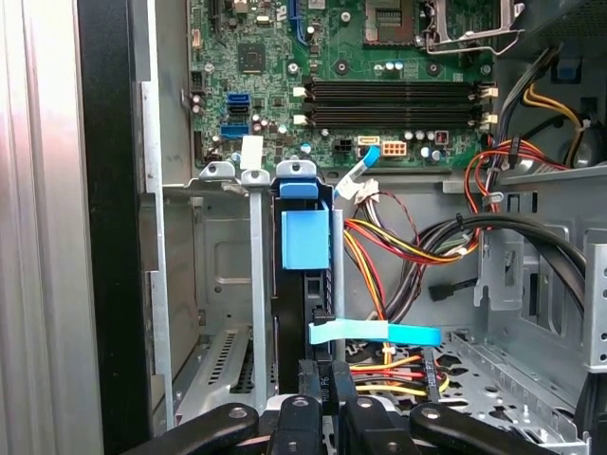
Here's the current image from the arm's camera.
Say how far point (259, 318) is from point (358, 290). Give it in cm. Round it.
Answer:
I get 17 cm.
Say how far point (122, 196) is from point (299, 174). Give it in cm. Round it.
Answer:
I get 7 cm.
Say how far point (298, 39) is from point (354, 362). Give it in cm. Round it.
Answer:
I get 24 cm.
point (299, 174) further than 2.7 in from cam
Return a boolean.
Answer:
True
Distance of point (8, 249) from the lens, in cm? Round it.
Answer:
31 cm, roughly.
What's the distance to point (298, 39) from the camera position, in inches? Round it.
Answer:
I'd estimate 11 in.
